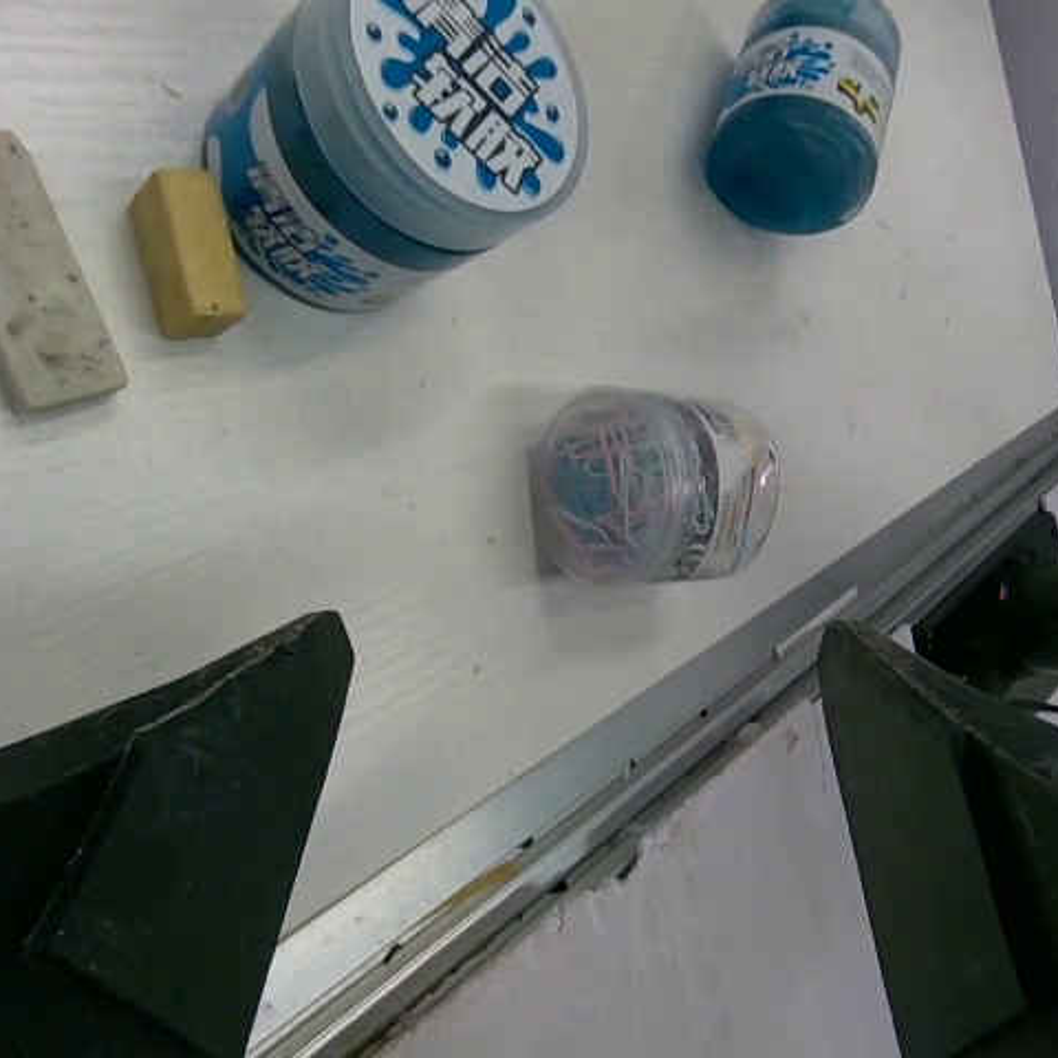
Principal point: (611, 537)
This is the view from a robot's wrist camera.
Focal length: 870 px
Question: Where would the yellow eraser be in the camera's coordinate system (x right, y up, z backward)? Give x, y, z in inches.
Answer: -3.7, 2.8, -7.2

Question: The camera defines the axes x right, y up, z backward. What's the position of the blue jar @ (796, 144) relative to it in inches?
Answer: 2.7, 5.7, -12.4

